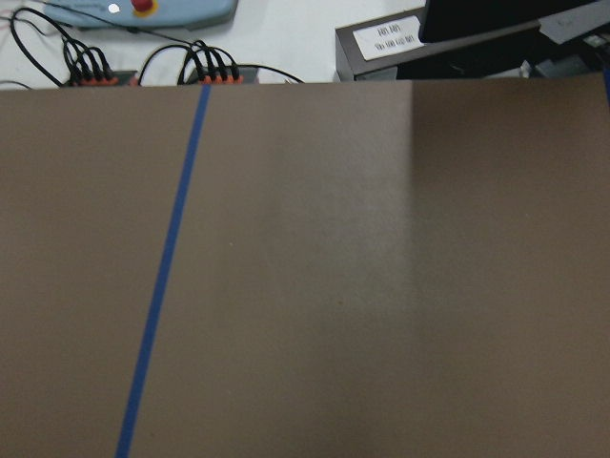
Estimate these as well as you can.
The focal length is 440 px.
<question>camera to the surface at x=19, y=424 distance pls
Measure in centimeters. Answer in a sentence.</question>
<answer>The surface at x=19, y=424 lies at roughly 34.4 cm from the camera.</answer>
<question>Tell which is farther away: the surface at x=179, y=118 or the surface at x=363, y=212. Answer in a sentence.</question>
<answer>Seen from the camera, of the surface at x=179, y=118 and the surface at x=363, y=212 the further one is the surface at x=179, y=118.</answer>
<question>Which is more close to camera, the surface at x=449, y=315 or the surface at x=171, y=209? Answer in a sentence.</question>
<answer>Measured from the camera, the closer of the surface at x=449, y=315 and the surface at x=171, y=209 is the surface at x=449, y=315.</answer>
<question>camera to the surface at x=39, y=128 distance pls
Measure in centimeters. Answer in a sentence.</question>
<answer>Relative to the camera, the surface at x=39, y=128 sits at a depth of 46.9 cm.</answer>
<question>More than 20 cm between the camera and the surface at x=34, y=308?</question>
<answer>yep</answer>
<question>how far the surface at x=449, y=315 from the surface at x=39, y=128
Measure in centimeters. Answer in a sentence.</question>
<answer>The surface at x=39, y=128 lies at a distance from the surface at x=449, y=315 of about 45.2 cm.</answer>
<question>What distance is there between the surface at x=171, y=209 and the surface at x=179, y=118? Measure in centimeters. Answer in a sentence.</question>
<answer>Measured point to point, the surface at x=171, y=209 and the surface at x=179, y=118 are 10.6 cm apart.</answer>
